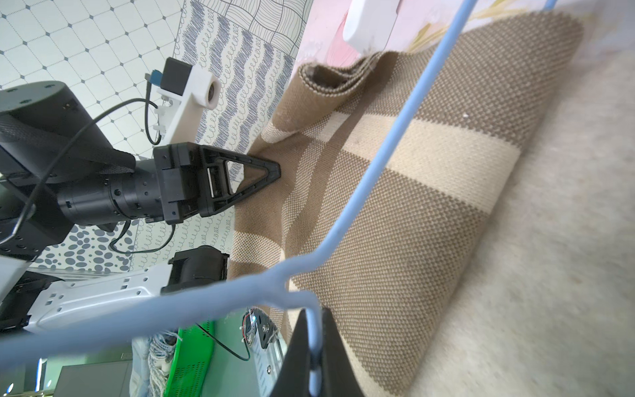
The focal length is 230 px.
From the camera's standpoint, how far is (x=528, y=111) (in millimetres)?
98

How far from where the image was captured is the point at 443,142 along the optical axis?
0.368 ft

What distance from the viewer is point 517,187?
11.5 centimetres

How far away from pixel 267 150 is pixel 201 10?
479 mm

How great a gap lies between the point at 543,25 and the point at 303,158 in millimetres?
158

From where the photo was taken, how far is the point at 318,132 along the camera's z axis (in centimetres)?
19.5

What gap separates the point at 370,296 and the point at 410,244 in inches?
1.41

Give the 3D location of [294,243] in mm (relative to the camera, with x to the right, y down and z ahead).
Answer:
(-20, 37, 199)

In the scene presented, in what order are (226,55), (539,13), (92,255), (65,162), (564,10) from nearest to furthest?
1. (539,13)
2. (564,10)
3. (65,162)
4. (226,55)
5. (92,255)

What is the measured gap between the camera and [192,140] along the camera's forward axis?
0.756 feet

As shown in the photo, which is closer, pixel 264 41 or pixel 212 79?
pixel 212 79

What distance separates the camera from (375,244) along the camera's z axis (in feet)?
0.418

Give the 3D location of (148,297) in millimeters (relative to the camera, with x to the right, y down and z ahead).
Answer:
(-245, 134, 324)

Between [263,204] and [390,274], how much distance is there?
0.153m

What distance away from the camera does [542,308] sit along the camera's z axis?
0.337 ft

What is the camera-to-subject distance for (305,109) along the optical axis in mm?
178

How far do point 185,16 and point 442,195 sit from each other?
2.082ft

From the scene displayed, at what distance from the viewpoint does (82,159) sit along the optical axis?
0.602ft

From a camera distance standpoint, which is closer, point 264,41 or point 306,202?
point 306,202

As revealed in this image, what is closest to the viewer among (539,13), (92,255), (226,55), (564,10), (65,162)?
(539,13)

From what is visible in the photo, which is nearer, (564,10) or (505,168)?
(505,168)

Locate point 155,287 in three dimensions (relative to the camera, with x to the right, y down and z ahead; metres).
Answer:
(-0.245, 0.124, 0.338)

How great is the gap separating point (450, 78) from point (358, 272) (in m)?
0.105
